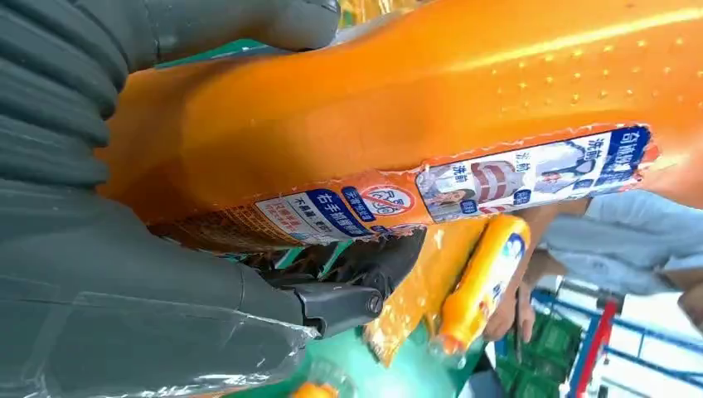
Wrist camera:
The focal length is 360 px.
Relative to the camera, the spot at pixel (535, 345) sits at a depth of 2.17 metres.
For the spot at pixel (637, 240) versus the spot at pixel (518, 240), closer to the camera is the spot at pixel (518, 240).
Between the spot at pixel (466, 325) and the spot at pixel (637, 240), the distance is 0.49 metres.
